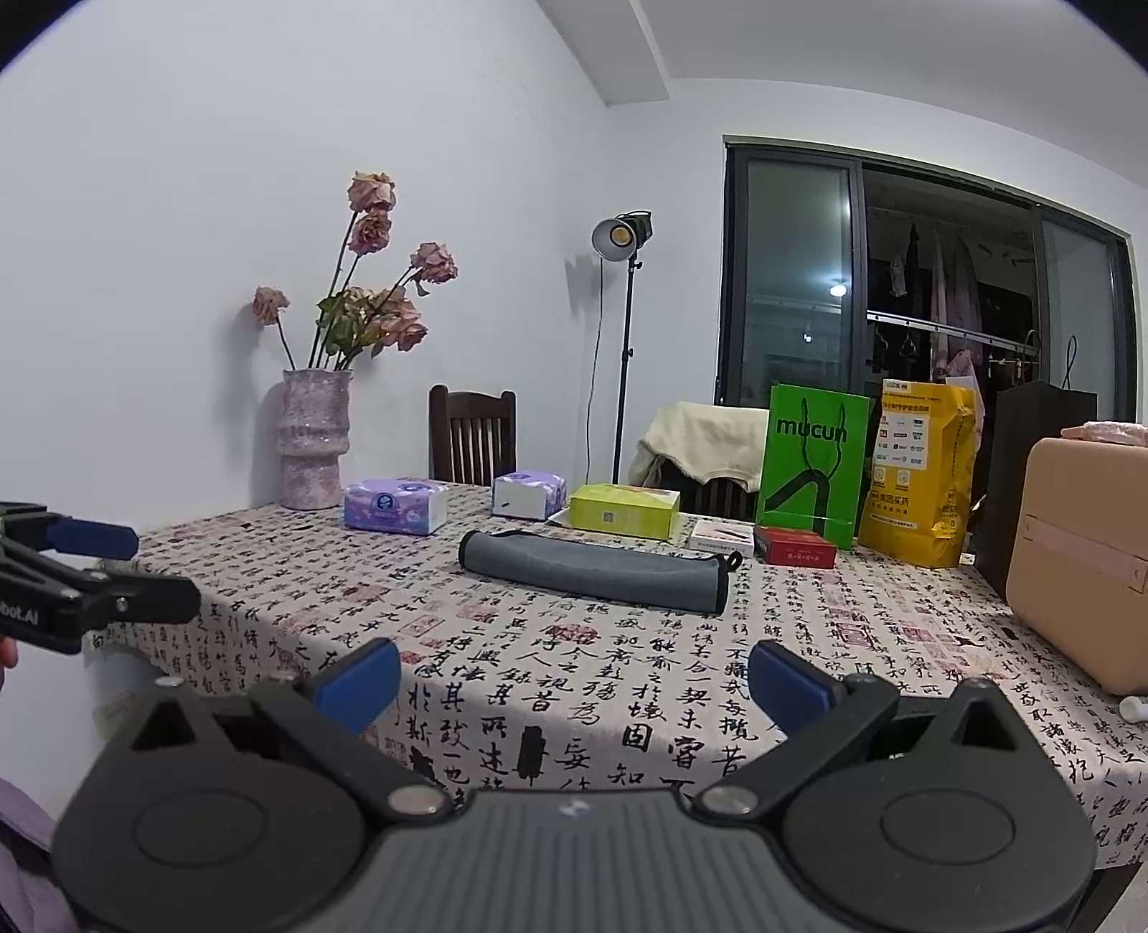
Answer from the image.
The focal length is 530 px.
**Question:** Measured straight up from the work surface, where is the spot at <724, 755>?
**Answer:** 0.0 cm

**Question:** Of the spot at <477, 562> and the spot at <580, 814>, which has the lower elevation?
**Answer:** The spot at <477, 562>

